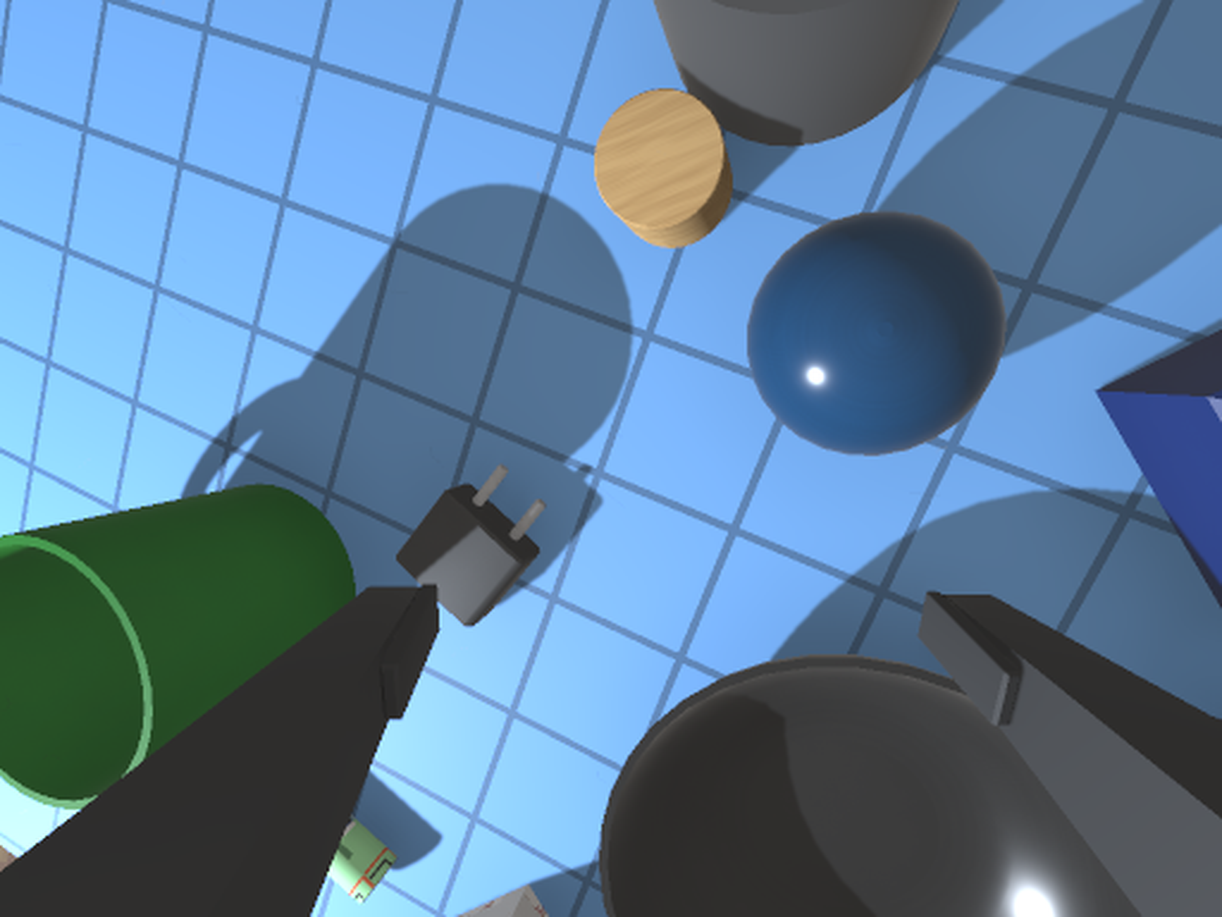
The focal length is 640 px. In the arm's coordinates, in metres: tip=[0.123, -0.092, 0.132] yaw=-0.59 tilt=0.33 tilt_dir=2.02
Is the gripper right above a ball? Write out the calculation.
Ball: pixel (877, 333)
Where the gripper would land: (737, 482)
Error right in the image ≈ 0.033 m
Error up in the image ≈ 0.047 m
Image right, in the arm's axes = (cos(yaw), sin(yaw)) = (cos(-0.59), sin(-0.59)) = (0.831, -0.556)
Image up, in the arm's axes = (-sin(yaw), cos(yaw)) = (0.556, 0.831)
Move = error right × image right + error up × image up = 0.033 × (0.831, -0.556) + 0.047 × (0.556, 0.831) = (0.054, 0.021) m
Goal = tip + move = (0.123, -0.092) + (0.054, 0.021) = (0.177, -0.071) m
Distance to move = √(0.054² + 0.021²) = 0.058 m
Lined up (within 0.02 m)? 0.058 ≥ 0.02, so no
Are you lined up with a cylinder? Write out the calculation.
Cylinder: pixel (664, 168)
Where the gripper would land: (737, 482)
Error right in the image ≈ -0.024 m
Error up in the image ≈ 0.096 m
Image right, in the arm's axes = (cos(yaw), sin(yaw)) = (cos(-0.59), sin(-0.59)) = (0.831, -0.556)
Image up, in the arm's axes = (-sin(yaw), cos(yaw)) = (0.556, 0.831)
Move = error right × image right + error up × image up = -0.024 × (0.831, -0.556) + 0.096 × (0.556, 0.831) = (0.033, 0.093) m
Goal = tip + move = (0.123, -0.092) + (0.033, 0.093) = (0.156, 0.001) m
Distance to move = √(0.033² + 0.093²) = 0.099 m
Lined up (within 0.02 m)? 0.099 ≥ 0.02, so no
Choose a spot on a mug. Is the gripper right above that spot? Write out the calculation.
Mug: pixel (180, 617)
Where the gripper would land: (737, 482)
Error right in the image ≈ -0.160 m
Error up in the image ≈ -0.041 m
Image right, in the arm's axes = (cos(yaw), sin(yaw)) = (cos(-0.59), sin(-0.59)) = (0.831, -0.556)
Image up, in the arm's axes = (-sin(yaw), cos(yaw)) = (0.556, 0.831)
Move = error right × image right + error up × image up = -0.160 × (0.831, -0.556) + (-0.041) × (0.556, 0.831) = (-0.156, 0.055) m
Goal = tip + move = (0.123, -0.092) + (-0.156, 0.055) = (-0.033, -0.037) m
Distance to move = √((-0.156)² + 0.055²) = 0.165 m
Lined up (within 0.02 m)? 0.165 ≥ 0.02, so no
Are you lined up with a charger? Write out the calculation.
Charger: pixel (471, 550)
Where the gripper would land: (737, 482)
Error right in the image ≈ -0.092 m
Error up in the image ≈ -0.029 m
Image right, in the arm's axes = (cos(yaw), sin(yaw)) = (cos(-0.59), sin(-0.59)) = (0.831, -0.556)
Image up, in the arm's axes = (-sin(yaw), cos(yaw)) = (0.556, 0.831)
Move = error right × image right + error up × image up = -0.092 × (0.831, -0.556) + (-0.029) × (0.556, 0.831) = (-0.093, 0.027) m
Goal = tip + move = (0.123, -0.092) + (-0.093, 0.027) = (0.030, -0.065) m
Distance to move = √((-0.093)² + 0.027²) = 0.097 m
Lined up (within 0.02 m)? 0.097 ≥ 0.02, so no
